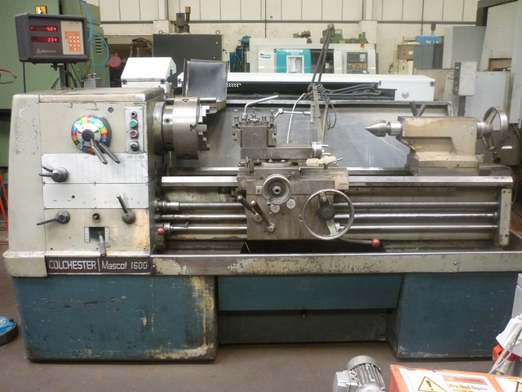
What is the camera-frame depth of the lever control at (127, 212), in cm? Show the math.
Edges: (120, 195), (127, 224)
Real size across the view ≈ 13.6 cm
Size in the image = √((127 − 120)² + (224 − 195)²) = 30 px
Focal length ≈ 500 px
Depth = focal length × real size / size in the image = 500 × 13.6 / 30 = 226.7 cm
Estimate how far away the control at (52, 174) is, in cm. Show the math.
Edges: (39, 173), (68, 177)
Real size across the view ≈ 13.5 cm
Size in the image = √((68 − 39)² + (177 − 173)²) = 29 px
Depth = focal length × real size / size in the image = 500 × 13.5 / 29 = 232.8 cm
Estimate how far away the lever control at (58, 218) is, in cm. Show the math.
Edges: (36, 223), (69, 221)
Real size across the view ≈ 14.8 cm
Size in the image = √((69 − 36)² + (223 − 221)²) = 33 px
Depth = focal length × real size / size in the image = 500 × 14.8 / 33 = 224.2 cm
